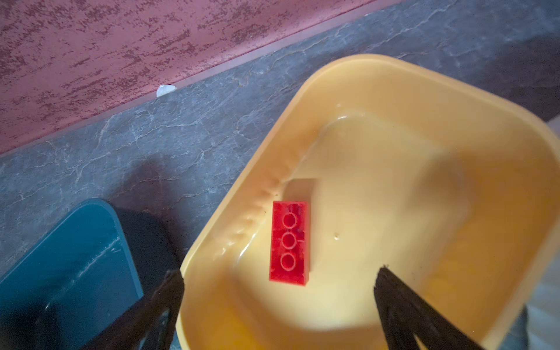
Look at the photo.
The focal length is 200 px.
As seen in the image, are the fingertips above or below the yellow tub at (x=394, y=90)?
The fingertips appear below the yellow tub at (x=394, y=90) in the image.
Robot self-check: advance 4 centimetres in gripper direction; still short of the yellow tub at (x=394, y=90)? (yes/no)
Yes
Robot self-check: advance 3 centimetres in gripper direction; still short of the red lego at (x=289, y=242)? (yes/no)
Yes
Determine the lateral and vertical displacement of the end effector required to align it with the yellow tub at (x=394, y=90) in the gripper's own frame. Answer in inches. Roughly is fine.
Shift 4 inches to the right and 3 inches up.
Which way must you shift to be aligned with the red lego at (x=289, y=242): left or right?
It's right for the red lego at (x=289, y=242).
